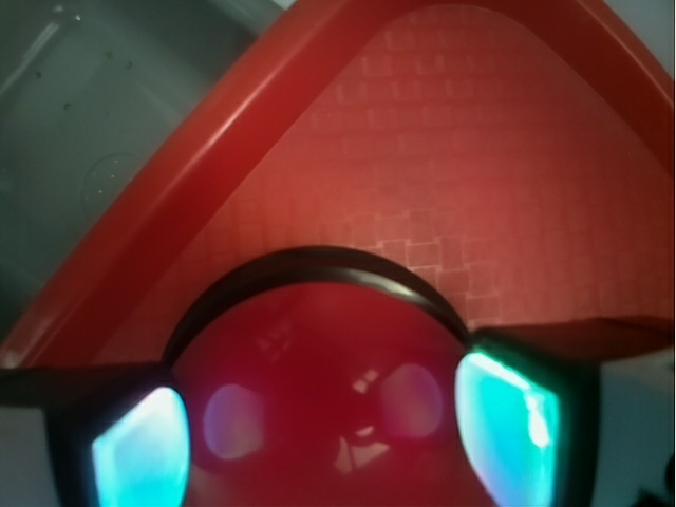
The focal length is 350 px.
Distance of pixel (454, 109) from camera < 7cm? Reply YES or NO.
NO.
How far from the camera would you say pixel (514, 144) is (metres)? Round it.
0.10m.
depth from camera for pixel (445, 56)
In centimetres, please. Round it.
10cm.
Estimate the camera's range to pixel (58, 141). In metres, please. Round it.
0.16m.
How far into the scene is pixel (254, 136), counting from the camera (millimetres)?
91mm.
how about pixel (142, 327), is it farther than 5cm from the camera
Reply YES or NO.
YES.
